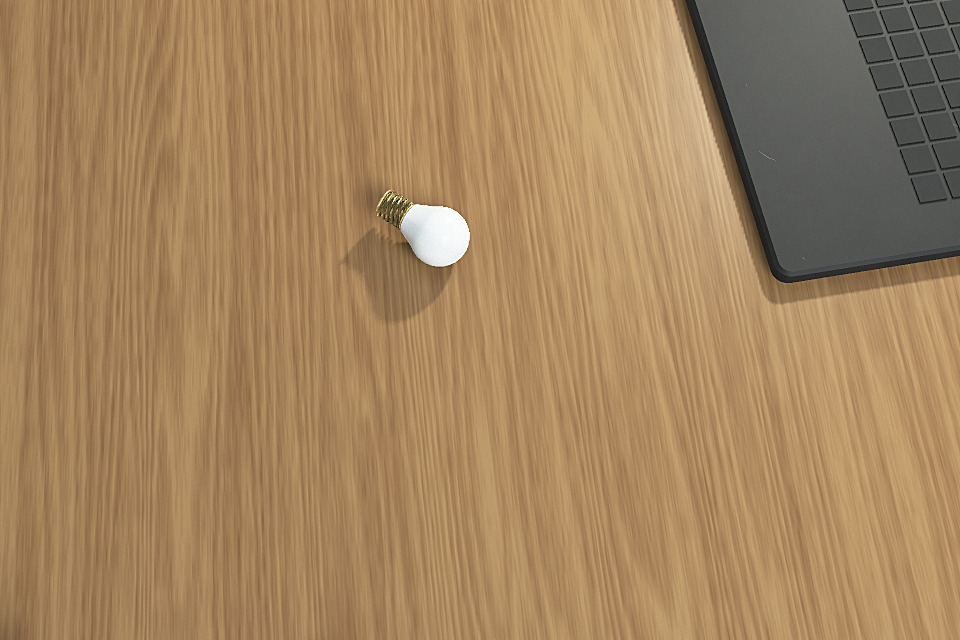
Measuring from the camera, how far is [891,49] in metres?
0.779

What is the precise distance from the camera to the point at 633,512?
66.7 cm

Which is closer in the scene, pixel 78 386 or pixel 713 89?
pixel 78 386

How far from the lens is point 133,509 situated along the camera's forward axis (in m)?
0.660

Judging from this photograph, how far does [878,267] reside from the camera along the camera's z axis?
726 mm

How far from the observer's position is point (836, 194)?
73.6cm

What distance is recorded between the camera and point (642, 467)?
2.223 ft

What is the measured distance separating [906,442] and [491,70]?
31.3 centimetres

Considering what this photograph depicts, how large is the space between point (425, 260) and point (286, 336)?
84mm

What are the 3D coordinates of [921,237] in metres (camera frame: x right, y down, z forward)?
(0.241, -0.045, 0.726)

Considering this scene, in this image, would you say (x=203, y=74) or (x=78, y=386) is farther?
(x=203, y=74)

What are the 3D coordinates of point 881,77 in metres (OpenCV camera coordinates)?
(0.232, -0.140, 0.769)

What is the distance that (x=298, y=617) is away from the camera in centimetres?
64.0

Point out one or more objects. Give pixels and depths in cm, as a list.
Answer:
- bulb (426, 228): 69.8 cm

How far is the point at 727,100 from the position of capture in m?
0.760

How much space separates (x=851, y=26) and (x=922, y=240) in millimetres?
145

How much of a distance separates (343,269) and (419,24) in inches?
6.64

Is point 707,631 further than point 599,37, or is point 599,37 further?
point 599,37
